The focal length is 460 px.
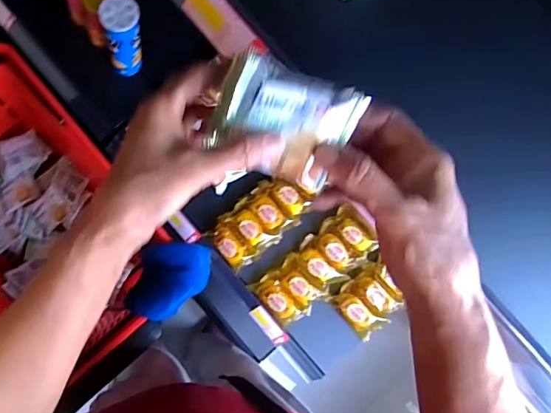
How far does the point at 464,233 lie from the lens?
316 mm

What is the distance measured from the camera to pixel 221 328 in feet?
4.248

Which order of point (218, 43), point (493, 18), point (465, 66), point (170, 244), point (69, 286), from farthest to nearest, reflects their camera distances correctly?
point (170, 244) → point (465, 66) → point (493, 18) → point (218, 43) → point (69, 286)

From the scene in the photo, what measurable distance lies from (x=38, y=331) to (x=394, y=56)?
1.797ft

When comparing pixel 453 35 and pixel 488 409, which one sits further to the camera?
pixel 453 35

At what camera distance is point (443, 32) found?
583 mm

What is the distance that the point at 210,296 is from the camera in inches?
50.82

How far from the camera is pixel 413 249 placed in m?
0.306

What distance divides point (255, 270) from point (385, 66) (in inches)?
19.33

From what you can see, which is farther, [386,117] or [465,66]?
[465,66]

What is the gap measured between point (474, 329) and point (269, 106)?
0.621 ft

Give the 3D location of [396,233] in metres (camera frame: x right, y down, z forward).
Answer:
(0.072, 0.016, 0.308)

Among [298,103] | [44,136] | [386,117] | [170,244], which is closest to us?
[298,103]

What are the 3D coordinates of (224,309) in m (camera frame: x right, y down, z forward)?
(-0.152, 0.290, 1.293)

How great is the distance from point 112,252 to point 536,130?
21.33 inches

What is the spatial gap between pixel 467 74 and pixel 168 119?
0.457 meters

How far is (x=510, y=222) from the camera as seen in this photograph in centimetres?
69.3

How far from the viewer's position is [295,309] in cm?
95.3

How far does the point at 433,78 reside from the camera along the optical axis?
643 mm

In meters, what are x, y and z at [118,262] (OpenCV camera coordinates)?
(-0.103, 0.037, 0.286)

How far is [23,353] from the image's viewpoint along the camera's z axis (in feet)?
0.849

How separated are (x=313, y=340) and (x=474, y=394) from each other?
0.720 m

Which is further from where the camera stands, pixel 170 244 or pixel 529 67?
pixel 170 244
